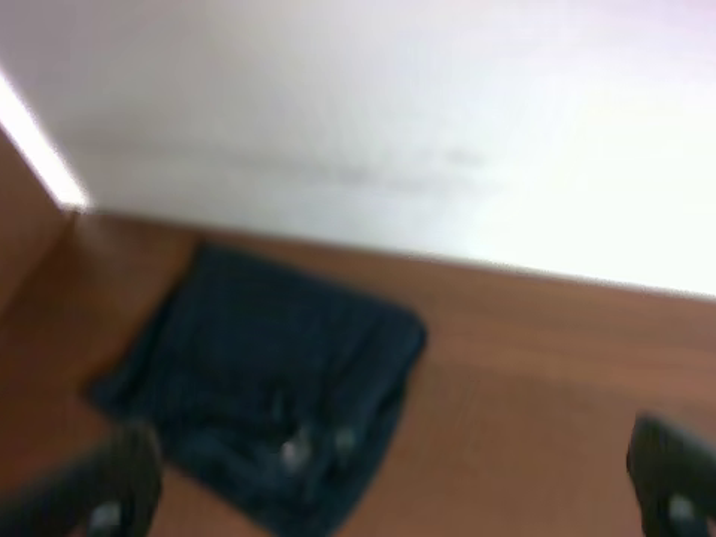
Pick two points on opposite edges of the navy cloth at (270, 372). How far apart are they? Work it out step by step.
True size ≈ 29.3 cm
Endpoints: (167, 300), (383, 452)
Size in the image = √((383 - 167)² + (452 - 300)²) = 264 px
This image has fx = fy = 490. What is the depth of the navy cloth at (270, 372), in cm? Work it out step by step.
Depth = focal length × true size / size in the image = 490 × 29.3 / 264 = 54.4 cm
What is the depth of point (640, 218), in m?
0.538
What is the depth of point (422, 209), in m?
0.581
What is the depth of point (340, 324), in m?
0.528
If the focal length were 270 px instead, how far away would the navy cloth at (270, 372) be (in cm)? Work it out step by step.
Depth = focal length × true size / size in the image = 270 × 29.3 / 264 = 30.0 cm
